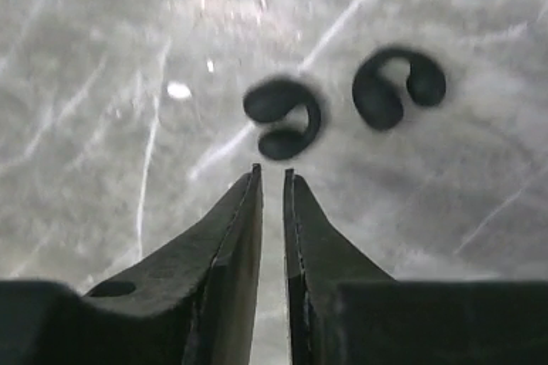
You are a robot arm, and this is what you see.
The left/right gap between the gripper fingers and the black earbud near (376, 100) measures 3.0 cm right.
The black earbud near (376, 100) lies ahead of the gripper tips, along the gripper axis, by 2.7 cm.
